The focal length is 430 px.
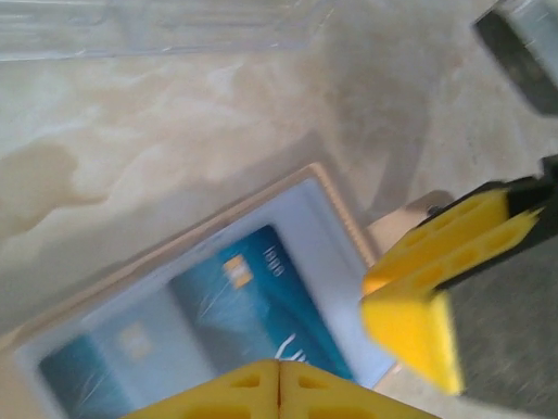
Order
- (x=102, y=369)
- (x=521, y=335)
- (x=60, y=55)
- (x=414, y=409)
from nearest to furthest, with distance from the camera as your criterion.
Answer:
1. (x=414, y=409)
2. (x=521, y=335)
3. (x=102, y=369)
4. (x=60, y=55)

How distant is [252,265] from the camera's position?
17.2cm

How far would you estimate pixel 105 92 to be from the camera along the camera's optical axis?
0.542ft

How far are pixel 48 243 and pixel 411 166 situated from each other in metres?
0.198

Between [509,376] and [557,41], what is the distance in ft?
0.307

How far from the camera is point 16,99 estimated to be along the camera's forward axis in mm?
147

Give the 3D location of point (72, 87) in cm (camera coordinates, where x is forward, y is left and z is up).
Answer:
(15.9, 7.7, 4.5)

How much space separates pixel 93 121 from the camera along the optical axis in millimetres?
159

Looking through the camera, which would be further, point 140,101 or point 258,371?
point 140,101

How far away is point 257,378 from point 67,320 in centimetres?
8.6

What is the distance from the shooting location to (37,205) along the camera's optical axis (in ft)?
0.464

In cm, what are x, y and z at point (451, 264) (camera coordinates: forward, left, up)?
(13.0, -5.3, -1.7)

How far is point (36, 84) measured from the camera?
15.2 cm

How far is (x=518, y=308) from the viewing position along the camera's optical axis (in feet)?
0.370

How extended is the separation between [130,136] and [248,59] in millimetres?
74

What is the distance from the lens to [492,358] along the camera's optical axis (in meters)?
0.118

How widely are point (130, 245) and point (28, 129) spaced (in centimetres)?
5.3

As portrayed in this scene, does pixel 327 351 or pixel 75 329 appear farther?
pixel 327 351

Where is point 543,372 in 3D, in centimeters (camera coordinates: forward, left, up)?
(11.5, -7.3, -4.5)

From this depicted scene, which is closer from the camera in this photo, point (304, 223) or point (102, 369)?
point (102, 369)

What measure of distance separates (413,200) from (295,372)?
0.610 feet

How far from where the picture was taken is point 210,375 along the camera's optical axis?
15.1cm

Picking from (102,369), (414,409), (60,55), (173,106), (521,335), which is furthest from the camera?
(173,106)
